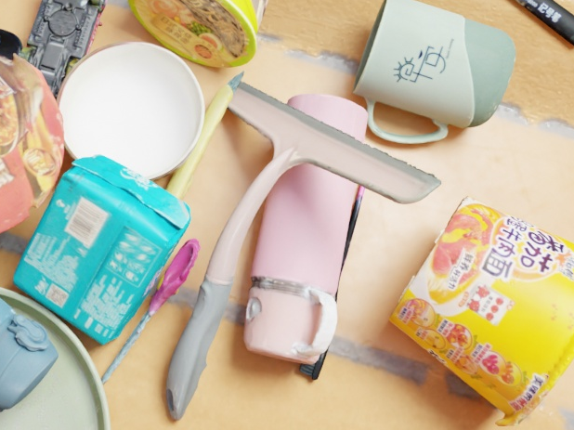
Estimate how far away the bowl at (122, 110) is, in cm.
67.2
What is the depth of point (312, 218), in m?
0.606
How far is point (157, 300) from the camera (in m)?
0.628
